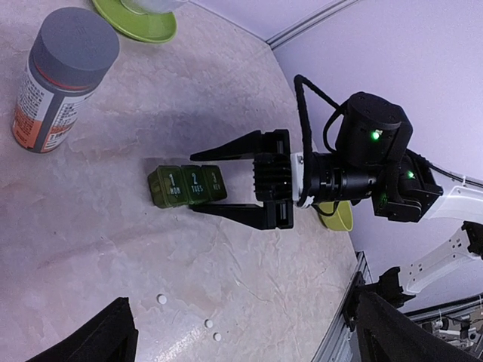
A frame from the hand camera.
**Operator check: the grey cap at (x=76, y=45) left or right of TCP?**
Left

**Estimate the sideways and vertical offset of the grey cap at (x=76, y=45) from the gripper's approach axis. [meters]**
Left 0.089m / up 0.104m

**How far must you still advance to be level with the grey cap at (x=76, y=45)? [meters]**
0.069m

